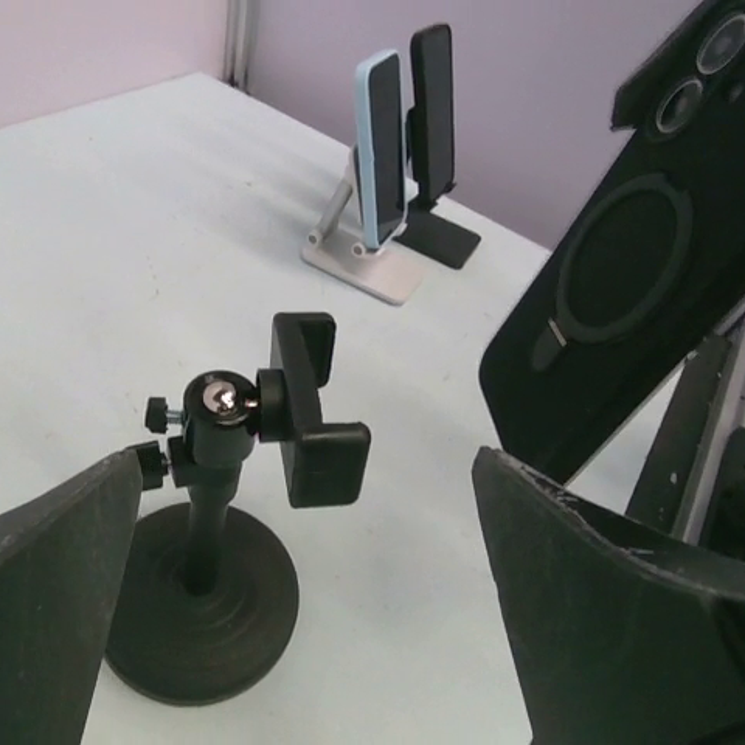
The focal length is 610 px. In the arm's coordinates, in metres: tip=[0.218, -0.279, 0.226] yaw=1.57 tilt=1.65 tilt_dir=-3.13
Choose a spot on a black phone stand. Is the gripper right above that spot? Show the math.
Black phone stand: pixel (207, 609)
Going straight down, the gripper lands at: (236, 712)
Offset right in the picture ≈ -0.021 m
Offset up in the picture ≈ 0.045 m
Picture right, in the arm's axes = (cos(yaw), sin(yaw)) = (cos(1.57), sin(1.57)) = (0.001, 1.000)
Picture up, in the arm's axes = (-sin(yaw), cos(yaw)) = (-1.000, 0.001)
Move = offset right × picture right + offset up × picture up = -0.021 × (0.001, 1.000) + 0.045 × (-1.000, 0.001) = (-0.045, -0.021) m
New position = tip + move = (0.218, -0.279) + (-0.045, -0.021) = (0.173, -0.300) m
Distance to move = √((-0.045)² + (-0.021)²) = 0.050 m
Lined up (within 0.02 m)? 0.050 ≥ 0.02, so no
